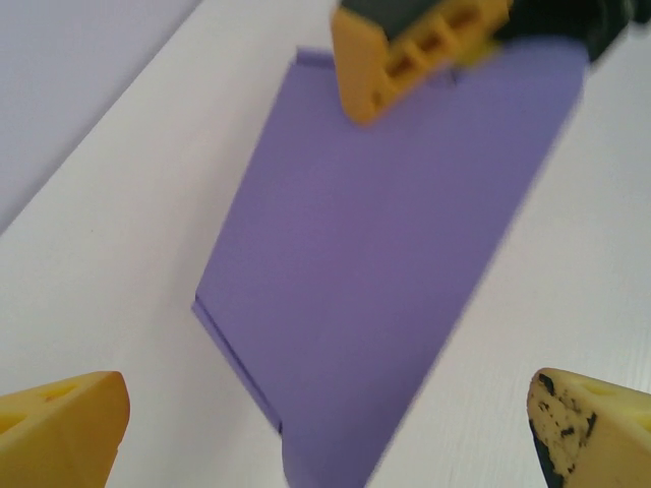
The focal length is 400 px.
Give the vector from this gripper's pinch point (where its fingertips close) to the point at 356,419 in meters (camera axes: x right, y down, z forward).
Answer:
(0.010, 0.025, 0.041)

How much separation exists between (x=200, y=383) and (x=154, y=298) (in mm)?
96

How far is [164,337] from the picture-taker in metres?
0.35

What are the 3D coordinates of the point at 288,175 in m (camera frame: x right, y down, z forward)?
(-0.016, -0.032, 0.185)

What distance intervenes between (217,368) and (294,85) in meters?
0.23

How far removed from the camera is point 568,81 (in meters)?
0.11

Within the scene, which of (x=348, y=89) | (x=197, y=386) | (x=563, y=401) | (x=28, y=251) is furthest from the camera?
(x=28, y=251)

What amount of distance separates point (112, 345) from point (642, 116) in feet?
1.76

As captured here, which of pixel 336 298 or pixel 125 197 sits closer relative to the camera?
pixel 336 298

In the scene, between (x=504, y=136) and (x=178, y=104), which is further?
(x=178, y=104)

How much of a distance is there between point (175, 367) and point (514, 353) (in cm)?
26.8

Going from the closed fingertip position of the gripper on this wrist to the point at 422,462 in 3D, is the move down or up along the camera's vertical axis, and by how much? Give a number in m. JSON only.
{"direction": "down", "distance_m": 0.114}

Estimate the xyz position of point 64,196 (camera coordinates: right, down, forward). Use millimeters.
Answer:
(-293, -54, 450)

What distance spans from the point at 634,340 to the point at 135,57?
0.63 metres

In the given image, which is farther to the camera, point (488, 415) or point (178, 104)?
point (178, 104)

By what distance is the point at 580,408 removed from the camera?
0.08m

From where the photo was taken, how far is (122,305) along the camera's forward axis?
0.37m

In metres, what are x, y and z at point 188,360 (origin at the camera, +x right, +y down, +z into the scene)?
(-0.111, 0.097, 0.332)

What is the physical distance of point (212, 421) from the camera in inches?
11.99

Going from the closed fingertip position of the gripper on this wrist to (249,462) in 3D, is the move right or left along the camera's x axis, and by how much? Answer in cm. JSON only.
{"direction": "left", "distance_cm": 5.4}

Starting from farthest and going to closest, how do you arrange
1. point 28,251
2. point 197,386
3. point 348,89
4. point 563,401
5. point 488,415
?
point 28,251 → point 197,386 → point 488,415 → point 348,89 → point 563,401

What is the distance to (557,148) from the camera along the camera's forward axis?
37.5cm

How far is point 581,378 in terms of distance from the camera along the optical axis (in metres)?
0.08

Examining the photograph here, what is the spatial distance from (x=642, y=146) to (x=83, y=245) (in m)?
0.55

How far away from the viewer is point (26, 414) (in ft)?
0.23

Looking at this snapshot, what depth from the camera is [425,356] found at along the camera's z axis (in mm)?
122

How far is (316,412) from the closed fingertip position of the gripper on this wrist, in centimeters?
6.1
